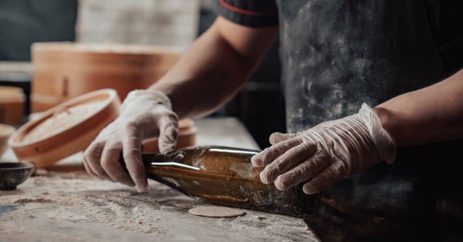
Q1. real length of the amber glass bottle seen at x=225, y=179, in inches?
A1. My estimate is 11.3 in.

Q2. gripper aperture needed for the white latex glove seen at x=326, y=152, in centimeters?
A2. Somewhere near 8.6 cm.

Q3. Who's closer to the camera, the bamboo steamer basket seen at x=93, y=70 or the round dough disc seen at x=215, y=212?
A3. Looks like the round dough disc.

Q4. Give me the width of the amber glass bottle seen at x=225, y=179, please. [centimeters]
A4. Best guess: 8.4 cm.

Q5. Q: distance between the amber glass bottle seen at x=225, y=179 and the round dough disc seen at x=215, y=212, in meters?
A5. My estimate is 0.048 m.

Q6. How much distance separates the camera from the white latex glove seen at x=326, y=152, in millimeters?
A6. Maybe 920 mm.

